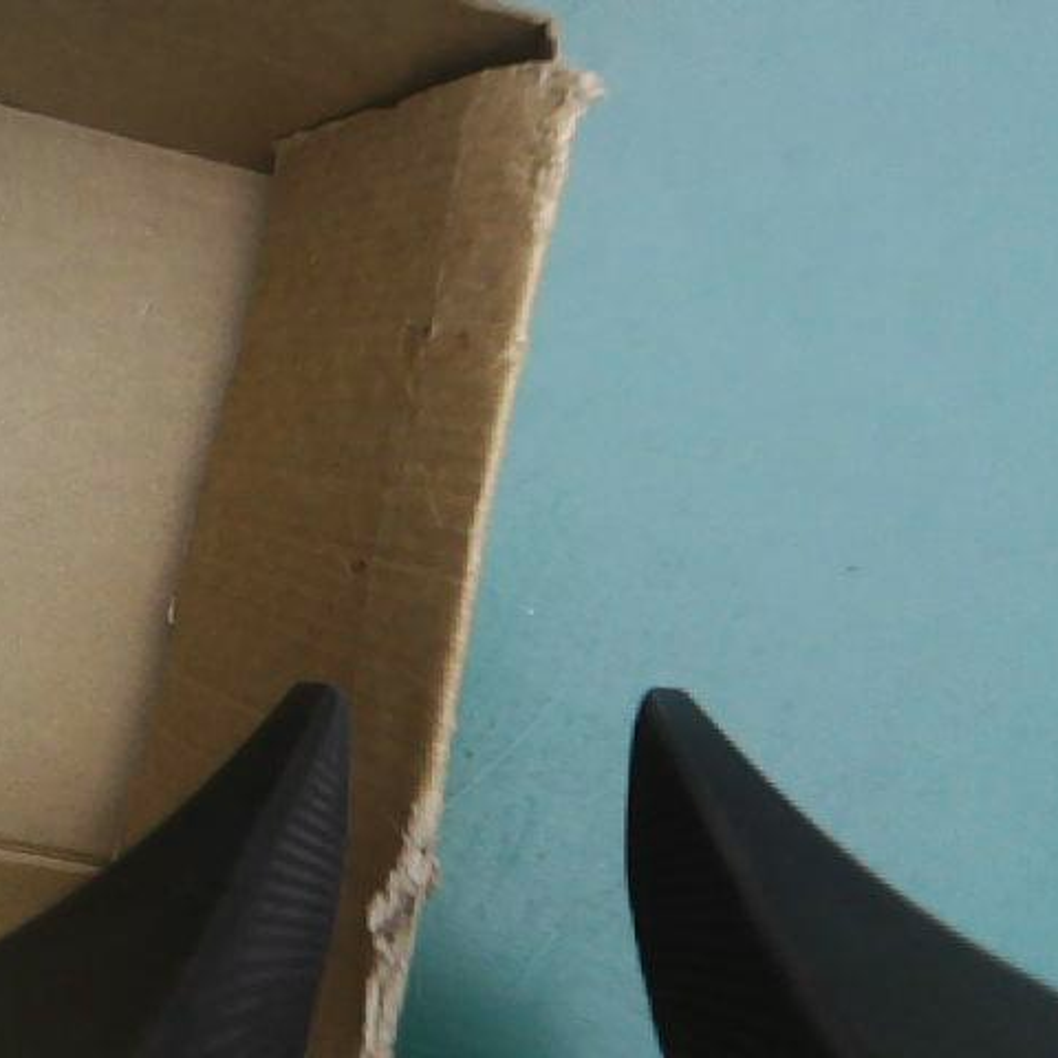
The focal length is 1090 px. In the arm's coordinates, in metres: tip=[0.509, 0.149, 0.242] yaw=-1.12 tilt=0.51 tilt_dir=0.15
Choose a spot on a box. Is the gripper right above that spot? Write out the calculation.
Box: pixel (155, 287)
Spot straight below the gripper: (428, 717)
Offset right in the image ~ -0.059 m
Offset up in the image ~ 0.096 m
Image right, in the arm's axes = (cos(yaw), sin(yaw)) = (cos(-1.12), sin(-1.12)) = (0.436, -0.900)
Image up, in the arm's axes = (-sin(yaw), cos(yaw)) = (0.900, 0.436)
Move = offset right * image right + offset up * image up = -0.059 * (0.436, -0.900) + 0.096 * (0.900, 0.436) = (0.061, 0.095) m
New position = tip + move = (0.509, 0.149) + (0.061, 0.095) = (0.570, 0.244) m
Length of the move = sqrt(0.061**2 + 0.095**2) = 0.113 m
Lined up (within 0.02 m)? 0.113 >= 0.02, so no
